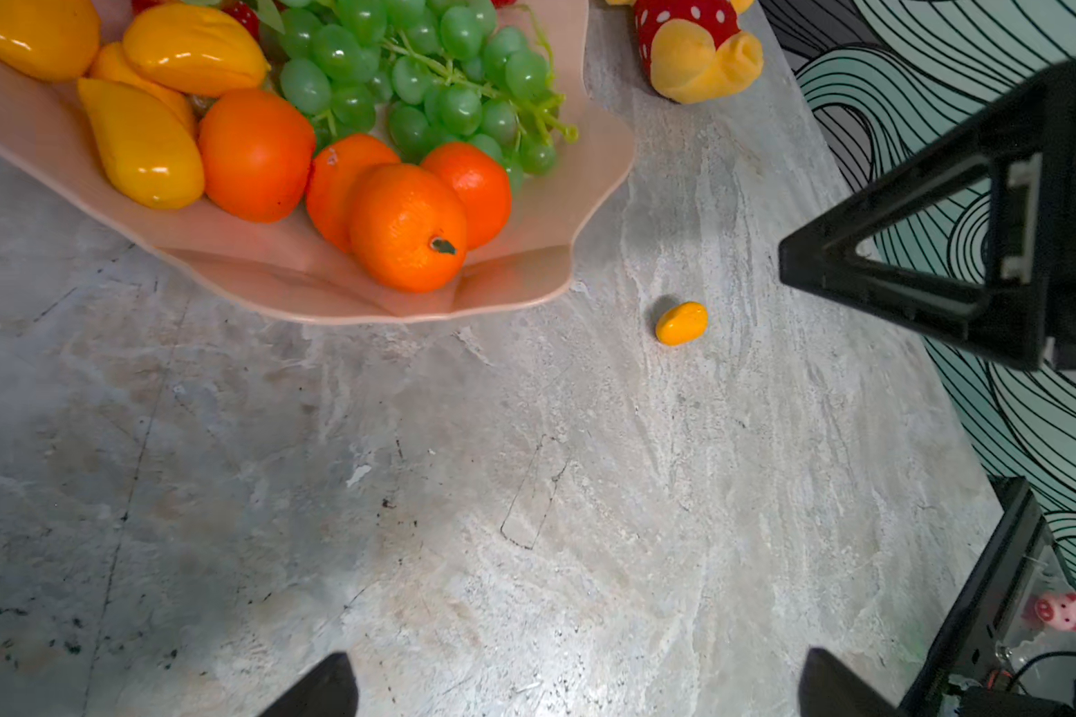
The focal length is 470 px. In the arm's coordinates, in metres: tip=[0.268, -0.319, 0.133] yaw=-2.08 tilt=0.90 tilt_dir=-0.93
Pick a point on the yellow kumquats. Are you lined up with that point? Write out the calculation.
Yellow kumquats: at (140, 146)
Spot straight below the gripper: (440, 626)
Error right in the picture ≈ -0.114 m
Error up in the picture ≈ 0.134 m
Picture right, in the arm's axes = (cos(yaw), sin(yaw)) = (cos(-2.08), sin(-2.08)) = (-0.487, -0.873)
Picture up, in the arm's axes = (-sin(yaw), cos(yaw)) = (0.873, -0.487)
Move = error right × picture right + error up × picture up = -0.114 × (-0.487, -0.873) + 0.134 × (0.873, -0.487) = (0.172, 0.034) m
New position = tip + move = (0.268, -0.319) + (0.172, 0.034) = (0.440, -0.285) m
Length of the move = √(0.172² + 0.034²) = 0.175 m
Lined up (within 0.02 m)? 0.175 ≥ 0.02, so no
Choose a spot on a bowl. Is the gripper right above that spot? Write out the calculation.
Bowl: at (247, 265)
Spot straight below the gripper: (440, 626)
Error right in the picture ≈ -0.084 m
Error up in the picture ≈ 0.112 m
Picture right, in the arm's axes = (cos(yaw), sin(yaw)) = (cos(-2.08), sin(-2.08)) = (-0.487, -0.873)
Picture up, in the arm's axes = (-sin(yaw), cos(yaw)) = (0.873, -0.487)
Move = error right × picture right + error up × picture up = -0.084 × (-0.487, -0.873) + 0.112 × (0.873, -0.487) = (0.139, 0.019) m
New position = tip + move = (0.268, -0.319) + (0.139, 0.019) = (0.407, -0.300) m
Length of the move = √(0.139² + 0.019²) = 0.140 m
Lined up (within 0.02 m)? 0.140 ≥ 0.02, so no
